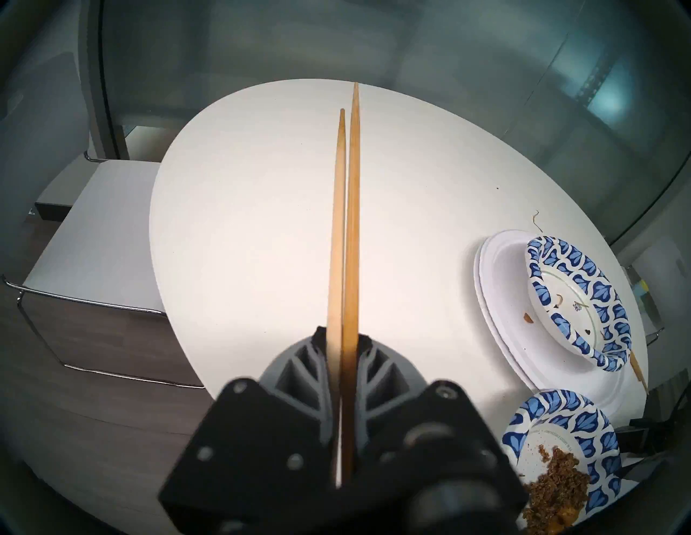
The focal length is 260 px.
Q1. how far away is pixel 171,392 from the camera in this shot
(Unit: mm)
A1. About 757 millimetres.

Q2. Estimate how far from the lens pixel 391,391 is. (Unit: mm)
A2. About 87 millimetres.

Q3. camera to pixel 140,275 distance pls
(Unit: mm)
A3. About 478 millimetres.

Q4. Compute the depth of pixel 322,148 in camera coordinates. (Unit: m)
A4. About 0.387 metres.

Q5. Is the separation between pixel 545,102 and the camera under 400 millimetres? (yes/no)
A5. No.

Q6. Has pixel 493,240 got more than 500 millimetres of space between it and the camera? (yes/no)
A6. No.

